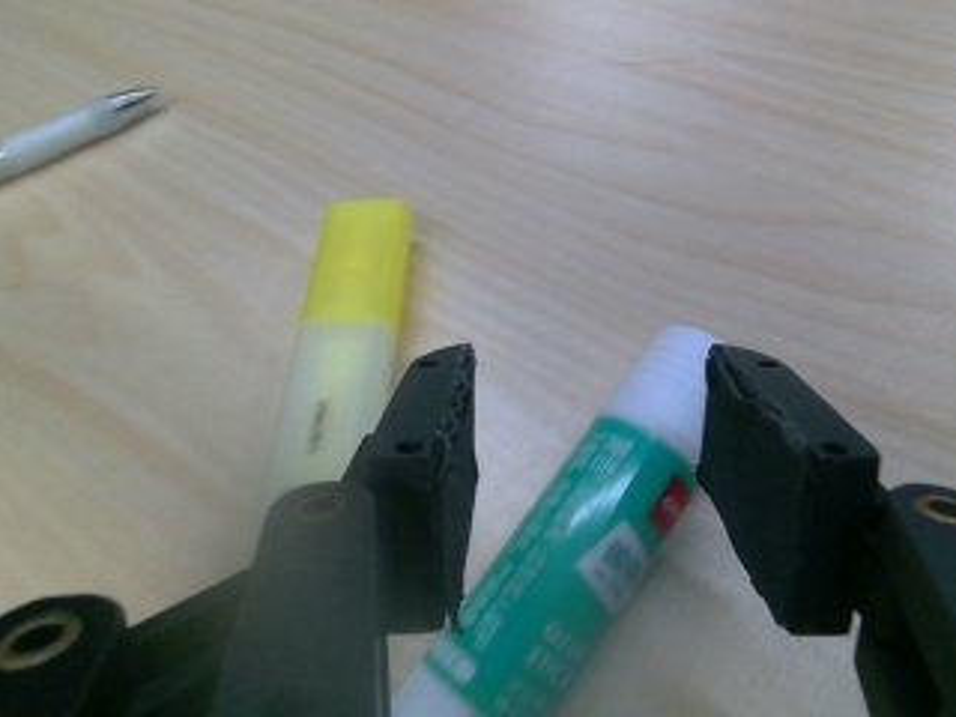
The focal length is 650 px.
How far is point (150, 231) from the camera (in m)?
0.204
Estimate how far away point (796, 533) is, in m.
0.072
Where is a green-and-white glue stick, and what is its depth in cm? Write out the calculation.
Location: (581, 545)
Edge pixels: (533, 512), (640, 587)
Apparent size = √((640 - 533)² + (587 - 512)²) = 131 px
Real size ≈ 2.4 cm
Depth = focal length × real size / apparent size = 650 × 2.4 / 131 = 11.9 cm
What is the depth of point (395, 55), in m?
0.235
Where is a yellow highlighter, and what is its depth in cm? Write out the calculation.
Location: (336, 351)
Edge pixels: (297, 343), (396, 363)
Apparent size = √((396 - 297)² + (363 - 343)²) = 101 px
Real size ≈ 2.4 cm
Depth = focal length × real size / apparent size = 650 × 2.4 / 101 = 15.4 cm
